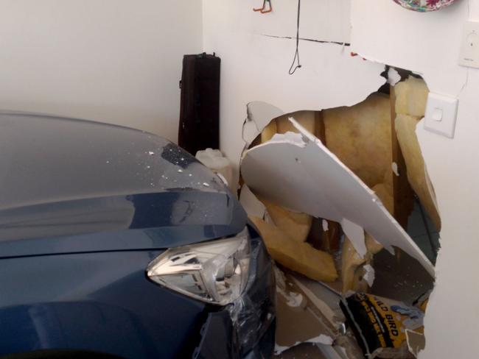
Between the headlight lens and the yellow insulation batt at column 416, row 165, the object deeper in the scene is the yellow insulation batt.
In camera coordinates, the drywall fragment at column 322, row 187 has a depth of 2.49 m.
